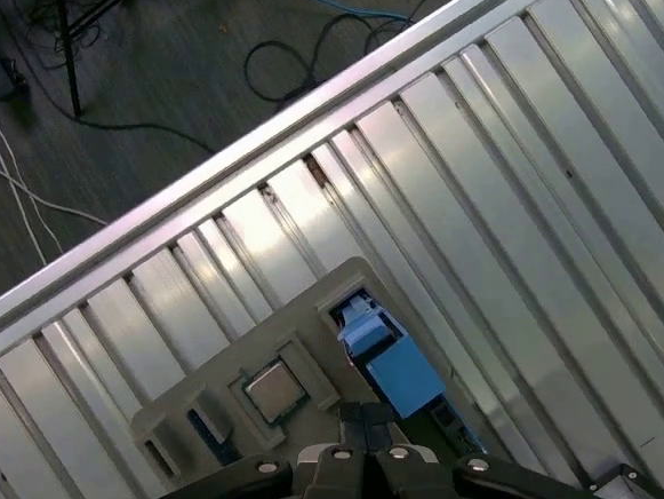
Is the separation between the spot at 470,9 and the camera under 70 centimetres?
yes
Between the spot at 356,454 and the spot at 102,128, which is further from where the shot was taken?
the spot at 102,128
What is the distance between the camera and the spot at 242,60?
~118.4 centimetres
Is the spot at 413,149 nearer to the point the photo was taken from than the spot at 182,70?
yes
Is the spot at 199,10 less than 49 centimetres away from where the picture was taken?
no
